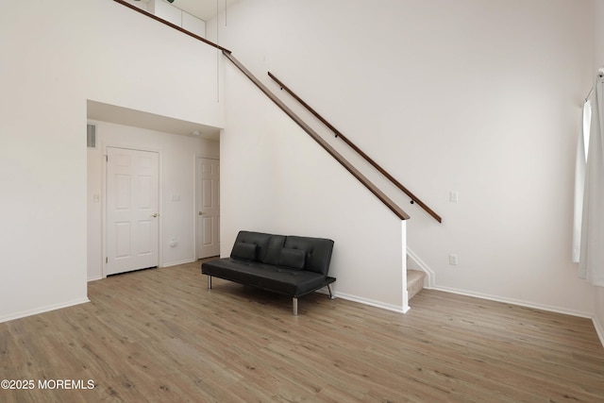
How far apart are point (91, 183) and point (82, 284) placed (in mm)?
1683

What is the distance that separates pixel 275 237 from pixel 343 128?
197 cm

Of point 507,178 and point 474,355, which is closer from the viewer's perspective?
point 474,355

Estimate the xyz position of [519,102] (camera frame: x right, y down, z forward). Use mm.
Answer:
(2410, -1098, 3387)

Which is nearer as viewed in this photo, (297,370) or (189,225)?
(297,370)

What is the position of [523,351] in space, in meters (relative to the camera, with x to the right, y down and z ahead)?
(1.73, 1.17, 2.39)

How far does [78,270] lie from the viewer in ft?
11.9

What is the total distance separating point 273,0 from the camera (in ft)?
18.1

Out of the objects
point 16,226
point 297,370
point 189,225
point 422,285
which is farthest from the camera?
point 189,225

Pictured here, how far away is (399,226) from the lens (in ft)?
10.5

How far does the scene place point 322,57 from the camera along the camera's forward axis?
4898 mm

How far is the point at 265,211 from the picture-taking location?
449 centimetres

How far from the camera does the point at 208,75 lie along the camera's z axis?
198 inches

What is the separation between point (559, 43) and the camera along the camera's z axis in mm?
3172

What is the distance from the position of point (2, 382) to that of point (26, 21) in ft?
11.5

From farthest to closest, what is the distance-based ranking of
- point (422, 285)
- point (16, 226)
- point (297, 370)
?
point (422, 285) → point (16, 226) → point (297, 370)

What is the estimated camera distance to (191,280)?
4.52m

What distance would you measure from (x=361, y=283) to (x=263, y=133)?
2.54 m

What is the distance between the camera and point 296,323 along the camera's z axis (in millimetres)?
2988

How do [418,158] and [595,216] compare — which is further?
[418,158]

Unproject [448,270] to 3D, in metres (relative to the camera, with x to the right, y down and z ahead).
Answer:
(1.87, 0.88, 3.89)

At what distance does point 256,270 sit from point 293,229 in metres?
0.82

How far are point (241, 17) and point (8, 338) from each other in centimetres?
600
